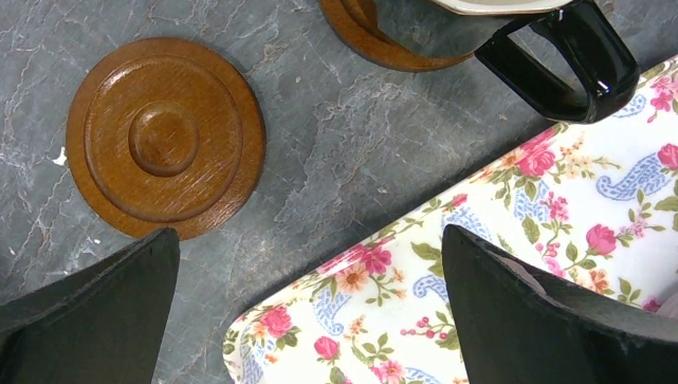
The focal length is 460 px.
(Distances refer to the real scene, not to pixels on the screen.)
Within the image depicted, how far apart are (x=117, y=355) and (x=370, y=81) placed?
0.602 ft

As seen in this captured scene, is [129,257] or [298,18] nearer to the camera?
[129,257]

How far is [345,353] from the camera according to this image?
0.252 meters

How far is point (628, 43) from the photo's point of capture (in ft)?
0.778

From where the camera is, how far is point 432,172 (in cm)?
24.6

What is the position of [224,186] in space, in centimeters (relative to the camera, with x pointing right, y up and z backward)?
(-6.1, 0.3, -24.0)

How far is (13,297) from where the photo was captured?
10.23 inches

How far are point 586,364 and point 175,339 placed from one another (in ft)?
0.770

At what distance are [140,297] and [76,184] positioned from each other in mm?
161

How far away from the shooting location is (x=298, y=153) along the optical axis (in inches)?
9.74

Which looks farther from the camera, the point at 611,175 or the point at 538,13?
the point at 611,175

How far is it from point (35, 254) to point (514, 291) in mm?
267

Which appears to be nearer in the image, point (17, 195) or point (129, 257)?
point (129, 257)

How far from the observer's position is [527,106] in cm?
24.1

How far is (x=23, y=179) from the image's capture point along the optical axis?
0.833 feet

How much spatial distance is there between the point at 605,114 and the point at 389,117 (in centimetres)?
11.5

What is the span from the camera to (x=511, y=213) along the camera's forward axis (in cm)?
24.2

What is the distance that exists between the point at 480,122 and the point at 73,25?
0.230m

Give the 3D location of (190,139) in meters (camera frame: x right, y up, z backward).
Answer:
(-0.080, 0.029, -0.243)

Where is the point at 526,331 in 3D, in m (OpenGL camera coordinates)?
(0.037, -0.028, -0.093)

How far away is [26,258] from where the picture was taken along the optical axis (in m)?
0.258
